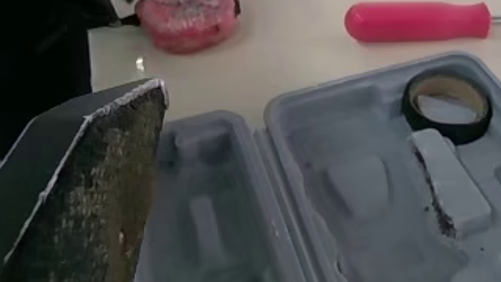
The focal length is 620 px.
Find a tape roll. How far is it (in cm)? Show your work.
Pixel: (437, 93)
Edge pixels: (404, 91), (490, 121)
Size in pixels = √((490 - 404)² + (121 - 91)²) = 91 px
Real size ≈ 4.4 cm
Depth = focal length × real size / size in pixels = 620 × 4.4 / 91 = 30.0 cm
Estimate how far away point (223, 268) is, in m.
0.246
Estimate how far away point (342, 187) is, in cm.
27.8
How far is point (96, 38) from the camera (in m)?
0.381
